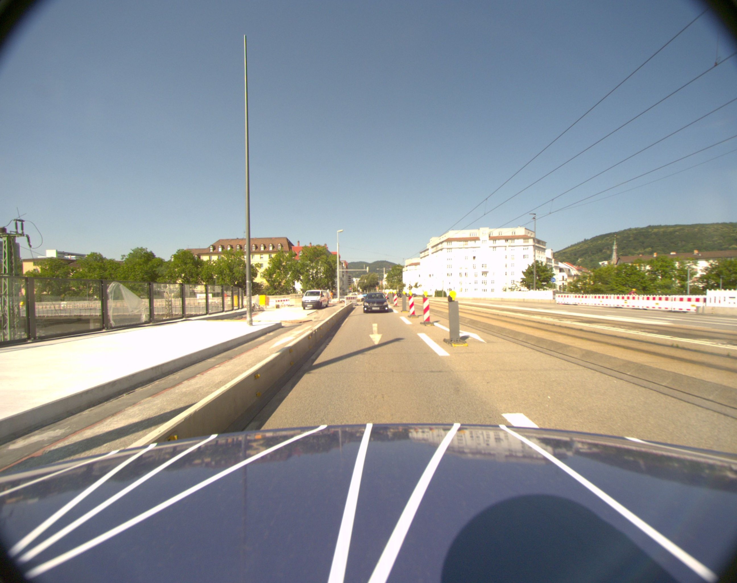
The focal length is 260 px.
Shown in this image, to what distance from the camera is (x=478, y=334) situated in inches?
366

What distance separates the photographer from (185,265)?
79997 mm

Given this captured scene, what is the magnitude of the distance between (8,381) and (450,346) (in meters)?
9.09

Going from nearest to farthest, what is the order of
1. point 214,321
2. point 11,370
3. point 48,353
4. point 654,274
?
point 11,370
point 48,353
point 214,321
point 654,274

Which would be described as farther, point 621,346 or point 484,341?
point 484,341

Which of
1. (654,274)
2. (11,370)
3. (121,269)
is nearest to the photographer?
(11,370)

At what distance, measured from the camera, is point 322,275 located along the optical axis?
77550 mm

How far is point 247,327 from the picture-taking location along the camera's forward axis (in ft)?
35.3

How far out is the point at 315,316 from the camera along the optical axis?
18.6 m

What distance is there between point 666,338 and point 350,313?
1521 cm

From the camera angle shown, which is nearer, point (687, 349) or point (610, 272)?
point (687, 349)

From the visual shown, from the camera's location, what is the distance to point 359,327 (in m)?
12.0

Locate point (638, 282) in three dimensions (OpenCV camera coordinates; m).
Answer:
(63.70, -2.91, 61.37)

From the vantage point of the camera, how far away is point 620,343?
6591mm

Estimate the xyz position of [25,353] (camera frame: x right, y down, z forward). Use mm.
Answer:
(-8696, 1496, 6529)

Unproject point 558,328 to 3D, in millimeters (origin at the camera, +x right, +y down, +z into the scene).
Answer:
(6640, 1215, 9142)

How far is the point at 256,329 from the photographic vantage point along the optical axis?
35.4 feet

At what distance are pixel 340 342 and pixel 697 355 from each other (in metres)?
8.46

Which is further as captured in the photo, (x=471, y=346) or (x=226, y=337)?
(x=226, y=337)

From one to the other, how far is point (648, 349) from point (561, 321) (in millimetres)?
5605

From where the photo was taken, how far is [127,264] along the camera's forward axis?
7862cm

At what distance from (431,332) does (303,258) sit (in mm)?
70983

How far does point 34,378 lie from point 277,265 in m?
76.9
